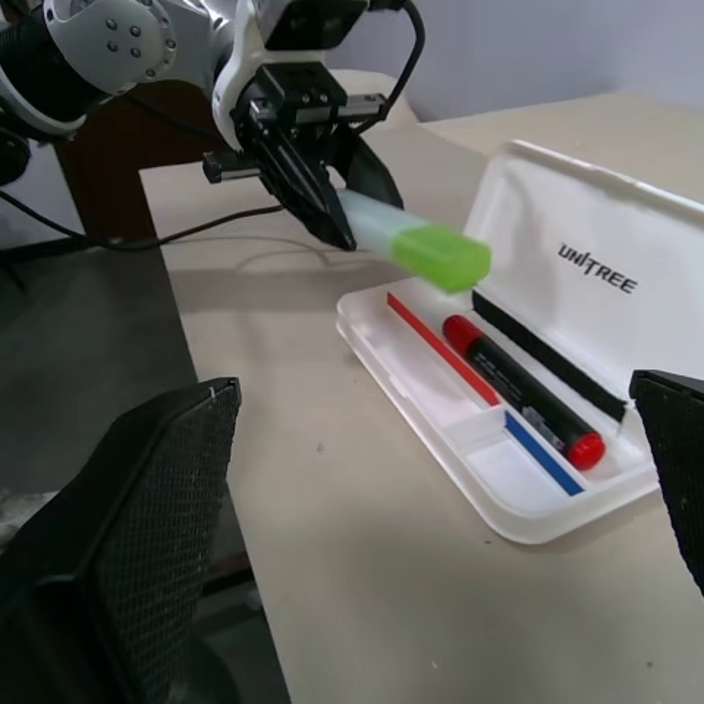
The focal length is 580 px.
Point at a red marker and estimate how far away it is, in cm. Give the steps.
Pixel: (524, 390)
Endpoints: (510, 404), (534, 377)
Apparent span = sqrt((534 - 510)^2 + (404 - 377)^2) = 36 px
Physical span ≈ 1.8 cm
Distance = focal length * physical span / apparent span = 580 * 1.8 / 36 = 29.0 cm
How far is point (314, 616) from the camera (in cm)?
20.1
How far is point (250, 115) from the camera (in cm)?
28.8
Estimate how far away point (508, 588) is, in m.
0.206
